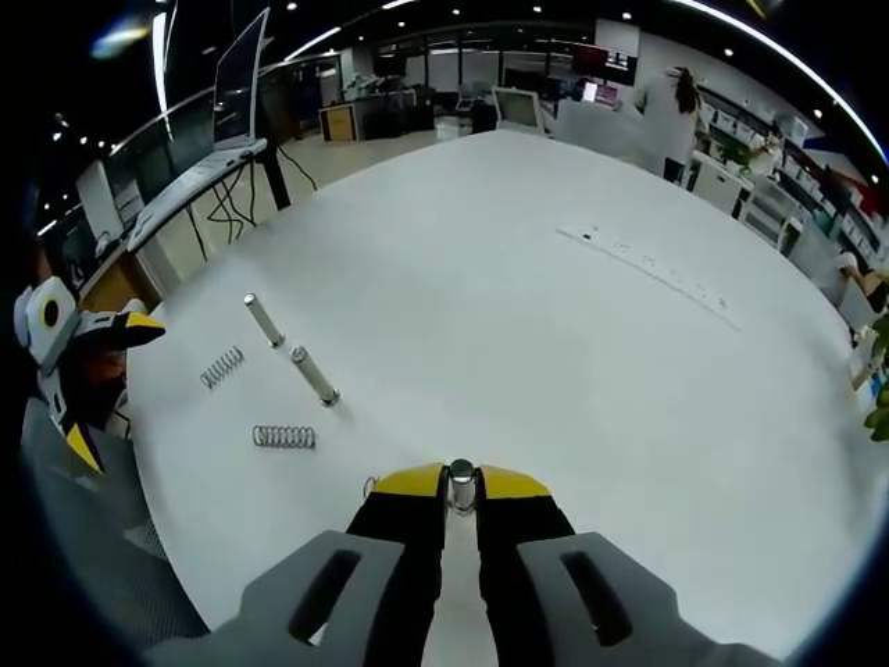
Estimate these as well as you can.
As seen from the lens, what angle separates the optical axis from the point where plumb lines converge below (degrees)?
40 degrees
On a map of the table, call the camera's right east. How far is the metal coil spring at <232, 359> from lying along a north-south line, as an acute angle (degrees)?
48 degrees
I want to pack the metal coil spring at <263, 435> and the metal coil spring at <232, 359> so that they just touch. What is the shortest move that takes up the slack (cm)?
8 cm
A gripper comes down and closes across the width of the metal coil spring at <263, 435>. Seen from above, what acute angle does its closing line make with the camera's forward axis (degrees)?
3 degrees
